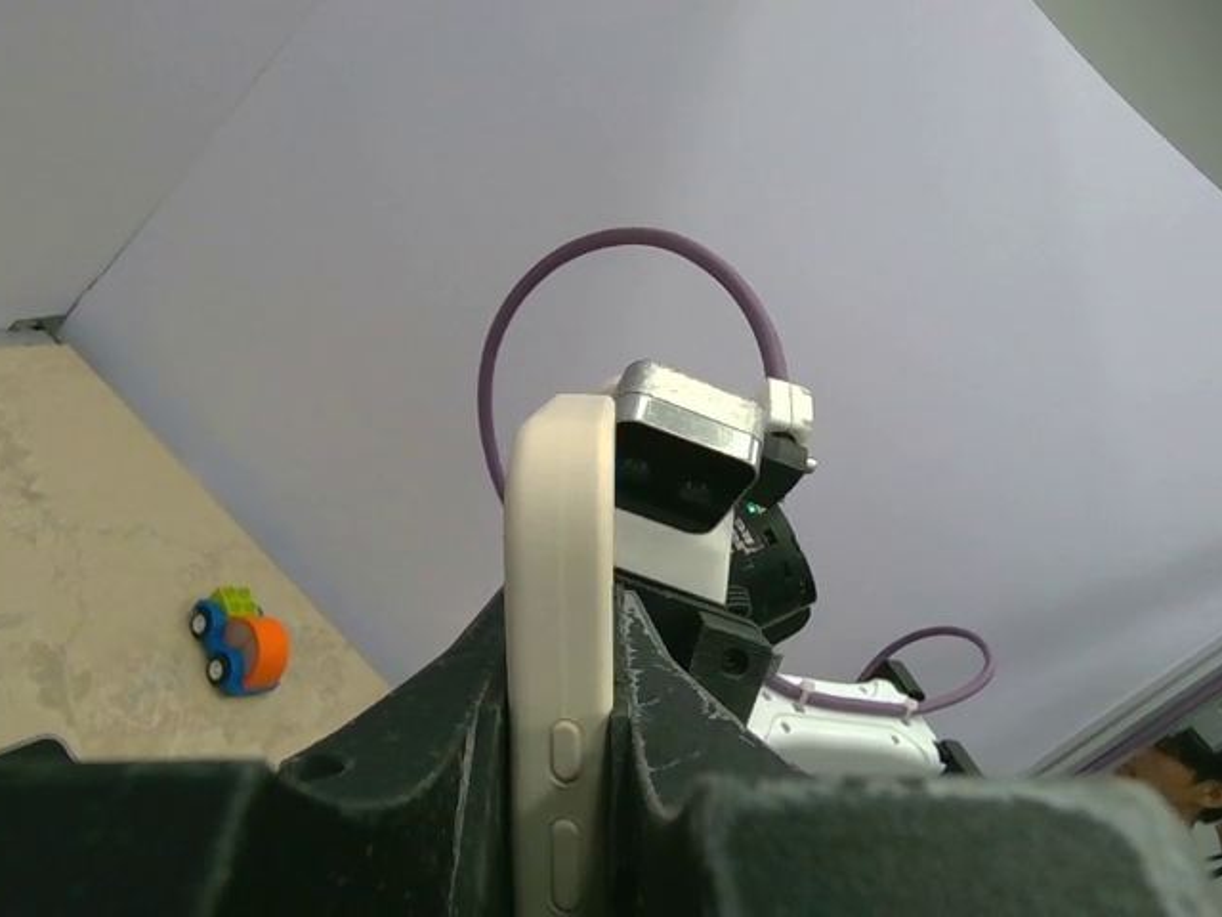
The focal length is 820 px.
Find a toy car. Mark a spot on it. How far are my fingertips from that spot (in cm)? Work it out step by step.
Where the fingertips would meet: pixel (569, 601), depth ≈ 14.8 cm
Toy car: pixel (245, 639), depth ≈ 70.5 cm
Forward = object depth - fingertip depth = 70.5 - 14.8 = 55.7 cm
Right of the fingertips ≈ -31.0 cm
Down from the fingertips ≈ 12.5 cm
Total distance = √(forward² + right² + down²) = √(55.7² + (-31.0)² + 12.5²) = 65.0 cm
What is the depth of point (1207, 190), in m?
0.72
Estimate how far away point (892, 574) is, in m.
0.80
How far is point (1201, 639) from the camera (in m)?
0.76
